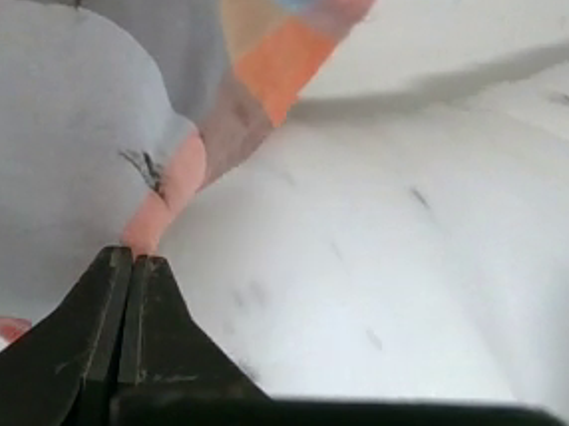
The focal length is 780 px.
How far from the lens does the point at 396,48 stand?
50.6 cm

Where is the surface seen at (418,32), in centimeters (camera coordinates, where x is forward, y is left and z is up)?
(51.4, -8.4, 11.6)

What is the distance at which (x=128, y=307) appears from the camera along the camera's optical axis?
0.109m

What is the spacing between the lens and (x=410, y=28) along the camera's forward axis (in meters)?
0.510

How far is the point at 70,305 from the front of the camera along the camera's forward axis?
10.8cm

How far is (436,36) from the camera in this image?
1.725 feet

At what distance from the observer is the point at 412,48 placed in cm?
51.5

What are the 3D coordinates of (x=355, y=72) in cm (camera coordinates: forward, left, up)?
(48.9, -4.2, 8.7)

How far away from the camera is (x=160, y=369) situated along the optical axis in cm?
8.7

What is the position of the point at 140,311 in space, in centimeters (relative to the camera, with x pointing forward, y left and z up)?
(10.7, 2.0, -1.3)

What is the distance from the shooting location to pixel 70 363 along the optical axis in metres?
0.088

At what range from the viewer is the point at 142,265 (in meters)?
0.131
